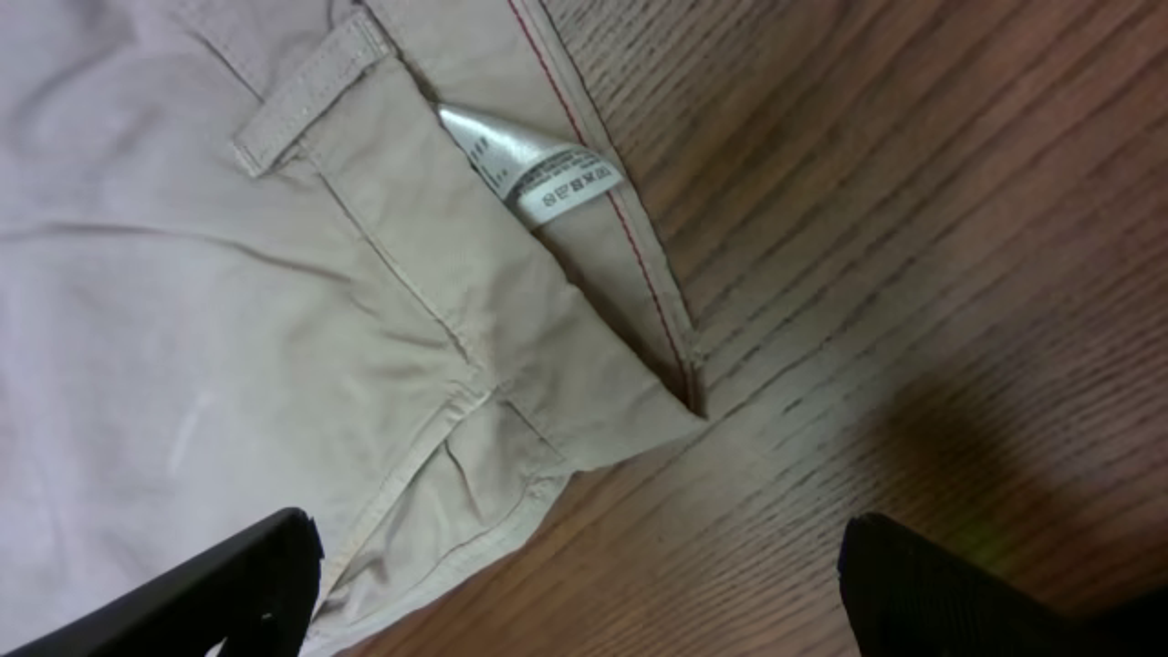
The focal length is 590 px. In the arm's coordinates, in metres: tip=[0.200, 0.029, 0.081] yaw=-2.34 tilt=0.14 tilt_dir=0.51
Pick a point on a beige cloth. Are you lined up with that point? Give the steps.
Beige cloth: pixel (302, 336)
Where the gripper would land: (612, 365)
Offset right in the image ~ -0.104 m
Offset up in the image ~ -0.009 m (as if seen from straight overhead; perspective puts the point's pixel above the landing spot)
Image right, in the arm's axes = (cos(yaw), sin(yaw)) = (cos(-2.34), sin(-2.34)) = (-0.696, -0.718)
Image up, in the arm's axes = (-sin(yaw), cos(yaw)) = (0.718, -0.696)
Move = offset right * image right + offset up * image up = -0.104 * (-0.696, -0.718) + (-0.009) * (0.718, -0.696) = (0.066, 0.081) m
New position = tip + move = (0.200, 0.029) + (0.066, 0.081) = (0.266, 0.110) m
Length of the move = sqrt(0.066**2 + 0.081**2) = 0.104 m
Lined up (within 0.02 m)? 0.104 >= 0.02, so no
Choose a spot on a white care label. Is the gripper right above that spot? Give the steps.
White care label: pixel (544, 174)
Where the gripper would land: (612, 365)
Offset right in the image ~ -0.019 m
Offset up in the image ~ 0.047 m
Image right, in the arm's axes = (cos(yaw), sin(yaw)) = (cos(-2.34), sin(-2.34)) = (-0.696, -0.718)
Image up, in the arm's axes = (-sin(yaw), cos(yaw)) = (0.718, -0.696)
Move = offset right * image right + offset up * image up = -0.019 * (-0.696, -0.718) + 0.047 * (0.718, -0.696) = (0.047, -0.019) m
New position = tip + move = (0.200, 0.029) + (0.047, -0.019) = (0.247, 0.010) m
Length of the move = sqrt(0.047**2 + (-0.019)**2) = 0.051 m
Lined up (within 0.02 m)? 0.051 >= 0.02, so no
